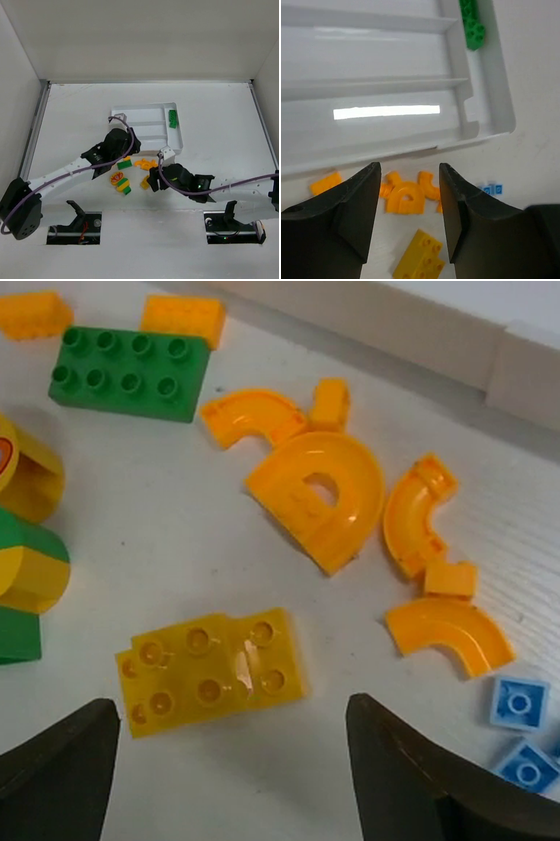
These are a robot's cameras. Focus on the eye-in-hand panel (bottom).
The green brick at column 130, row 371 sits 5.9 inches from the gripper's fingertips.
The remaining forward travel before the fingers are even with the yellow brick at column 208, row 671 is 0.9 inches.
